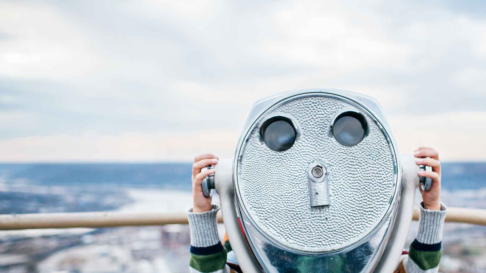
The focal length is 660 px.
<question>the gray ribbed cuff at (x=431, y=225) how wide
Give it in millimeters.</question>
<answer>My estimate is 50 millimetres.</answer>
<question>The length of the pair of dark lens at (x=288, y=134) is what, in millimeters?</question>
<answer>190 millimetres end to end.</answer>
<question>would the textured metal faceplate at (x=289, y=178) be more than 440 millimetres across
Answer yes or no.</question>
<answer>no</answer>
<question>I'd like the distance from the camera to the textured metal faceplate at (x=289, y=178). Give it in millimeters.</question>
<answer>About 1147 millimetres.</answer>
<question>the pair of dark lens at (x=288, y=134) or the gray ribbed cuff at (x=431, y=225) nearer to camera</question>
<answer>The pair of dark lens is in front.</answer>
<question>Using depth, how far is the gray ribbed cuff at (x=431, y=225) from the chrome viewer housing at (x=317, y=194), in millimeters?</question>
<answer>Straight line: 334 millimetres.</answer>
